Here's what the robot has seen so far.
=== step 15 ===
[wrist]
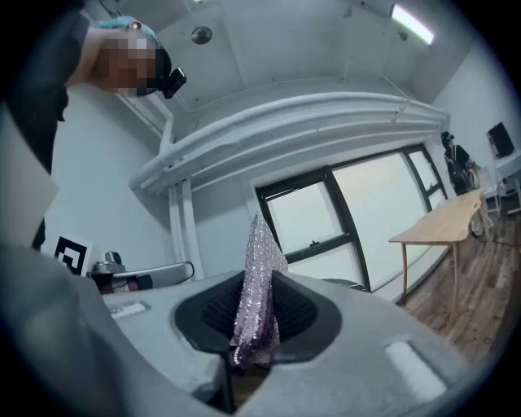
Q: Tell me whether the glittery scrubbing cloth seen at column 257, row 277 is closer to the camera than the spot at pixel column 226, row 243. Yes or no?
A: Yes.
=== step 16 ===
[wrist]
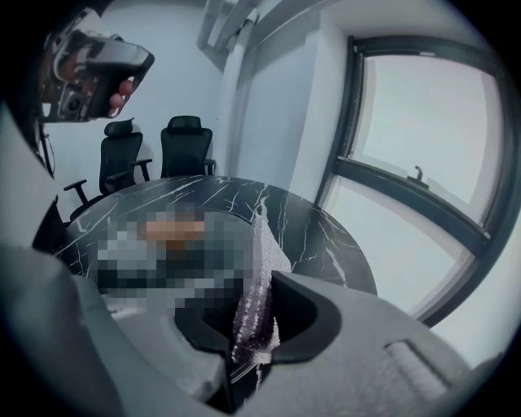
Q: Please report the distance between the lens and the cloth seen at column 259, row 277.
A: Approximately 8.6 centimetres.
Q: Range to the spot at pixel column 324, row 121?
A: Approximately 48.3 centimetres.
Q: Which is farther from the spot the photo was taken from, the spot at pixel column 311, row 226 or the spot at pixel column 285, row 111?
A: The spot at pixel column 285, row 111.
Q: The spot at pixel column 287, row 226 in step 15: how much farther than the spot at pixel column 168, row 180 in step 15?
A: Approximately 38.6 centimetres.
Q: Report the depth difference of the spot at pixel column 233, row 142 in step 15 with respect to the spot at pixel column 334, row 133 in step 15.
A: Approximately -21.9 centimetres.
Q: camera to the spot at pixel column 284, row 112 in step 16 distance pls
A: Approximately 54.1 centimetres.
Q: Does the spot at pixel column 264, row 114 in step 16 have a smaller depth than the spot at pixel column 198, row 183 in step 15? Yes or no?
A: Yes.
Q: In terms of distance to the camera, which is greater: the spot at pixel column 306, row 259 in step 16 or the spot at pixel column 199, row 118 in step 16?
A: The spot at pixel column 199, row 118 in step 16.
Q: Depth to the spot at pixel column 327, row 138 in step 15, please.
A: Approximately 119.2 centimetres.
